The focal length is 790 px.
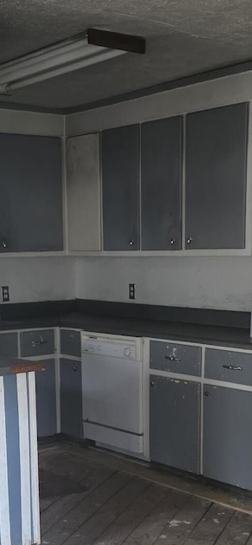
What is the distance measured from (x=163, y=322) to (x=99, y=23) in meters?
2.33

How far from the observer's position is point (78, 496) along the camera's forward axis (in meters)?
4.57

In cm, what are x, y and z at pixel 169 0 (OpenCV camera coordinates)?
(19, -125, 393)

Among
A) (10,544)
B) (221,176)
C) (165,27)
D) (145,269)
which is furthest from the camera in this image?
(145,269)

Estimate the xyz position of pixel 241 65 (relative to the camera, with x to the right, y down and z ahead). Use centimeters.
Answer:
(69, -124, 514)

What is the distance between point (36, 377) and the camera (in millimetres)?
5892

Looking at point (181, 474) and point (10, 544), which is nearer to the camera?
point (10, 544)

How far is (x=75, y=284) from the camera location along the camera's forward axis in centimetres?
694

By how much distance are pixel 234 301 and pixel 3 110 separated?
2.30 m

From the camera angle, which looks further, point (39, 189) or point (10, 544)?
point (39, 189)

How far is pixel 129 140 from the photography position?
5.96 metres

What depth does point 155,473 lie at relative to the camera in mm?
5057

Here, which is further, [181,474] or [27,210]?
[27,210]

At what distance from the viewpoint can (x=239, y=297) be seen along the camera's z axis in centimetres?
549

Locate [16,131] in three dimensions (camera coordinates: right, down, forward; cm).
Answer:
(-85, -108, 629)

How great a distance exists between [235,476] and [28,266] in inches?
109

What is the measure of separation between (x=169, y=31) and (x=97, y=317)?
8.46 feet

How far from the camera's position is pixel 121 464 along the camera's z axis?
17.3ft

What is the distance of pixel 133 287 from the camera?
6.36m

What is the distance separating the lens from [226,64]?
5216mm

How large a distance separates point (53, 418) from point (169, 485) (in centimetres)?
140

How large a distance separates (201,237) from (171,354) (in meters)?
0.85

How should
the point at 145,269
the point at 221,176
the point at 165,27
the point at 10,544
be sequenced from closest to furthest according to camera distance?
the point at 10,544, the point at 165,27, the point at 221,176, the point at 145,269
